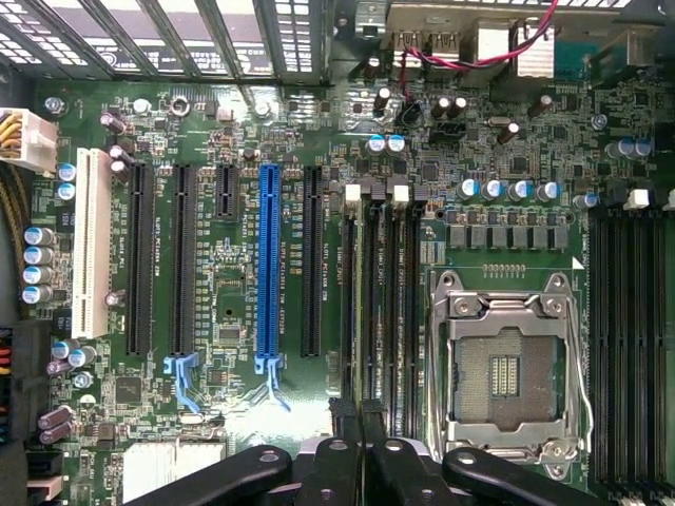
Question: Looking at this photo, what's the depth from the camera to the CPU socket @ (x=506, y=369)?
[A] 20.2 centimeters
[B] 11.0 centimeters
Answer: [A]

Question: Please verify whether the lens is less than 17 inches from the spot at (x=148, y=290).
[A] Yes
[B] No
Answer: [A]

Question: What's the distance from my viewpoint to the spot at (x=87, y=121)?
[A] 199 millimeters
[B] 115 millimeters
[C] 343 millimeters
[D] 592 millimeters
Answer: [A]

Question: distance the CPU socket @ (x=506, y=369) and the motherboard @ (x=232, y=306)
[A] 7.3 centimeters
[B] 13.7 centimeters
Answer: [B]

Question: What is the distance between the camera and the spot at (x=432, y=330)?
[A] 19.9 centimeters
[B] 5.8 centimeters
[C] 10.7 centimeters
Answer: [A]

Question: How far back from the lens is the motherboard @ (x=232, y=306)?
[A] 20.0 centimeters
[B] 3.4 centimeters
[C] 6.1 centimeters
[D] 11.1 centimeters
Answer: [A]

